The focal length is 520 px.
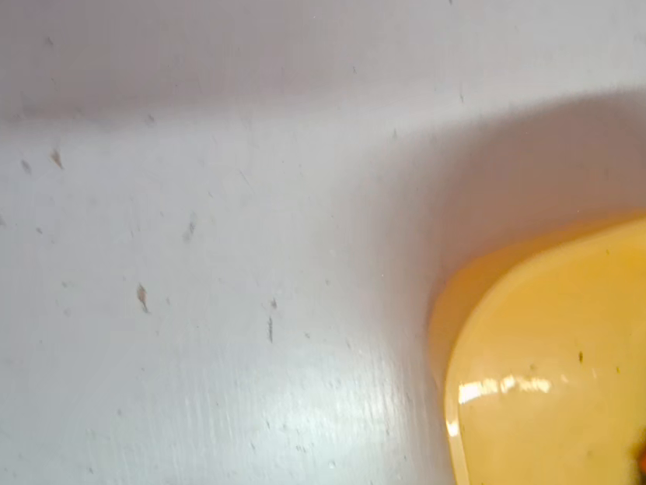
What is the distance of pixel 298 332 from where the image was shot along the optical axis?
0.24 m

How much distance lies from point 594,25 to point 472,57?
58 mm

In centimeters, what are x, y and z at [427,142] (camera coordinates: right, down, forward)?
(4.8, -4.1, 23.0)

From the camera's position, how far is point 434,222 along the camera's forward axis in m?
0.23

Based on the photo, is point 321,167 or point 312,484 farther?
point 312,484

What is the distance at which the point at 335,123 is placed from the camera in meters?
0.23

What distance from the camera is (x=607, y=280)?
242 millimetres

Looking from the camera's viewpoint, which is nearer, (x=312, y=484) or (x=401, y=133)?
(x=401, y=133)

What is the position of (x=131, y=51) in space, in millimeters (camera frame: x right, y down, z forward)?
(-76, -72, 219)

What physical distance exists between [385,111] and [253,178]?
0.06 metres

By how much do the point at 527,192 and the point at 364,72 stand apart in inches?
3.56

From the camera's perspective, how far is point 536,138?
0.23m

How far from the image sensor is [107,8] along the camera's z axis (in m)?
0.22

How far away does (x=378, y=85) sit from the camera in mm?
226

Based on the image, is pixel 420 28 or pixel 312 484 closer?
pixel 420 28

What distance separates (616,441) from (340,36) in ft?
0.75

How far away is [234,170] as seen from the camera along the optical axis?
0.746 feet

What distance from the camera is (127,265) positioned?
23.1 cm

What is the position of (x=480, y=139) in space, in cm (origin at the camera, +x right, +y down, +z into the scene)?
(7.2, -4.3, 23.1)
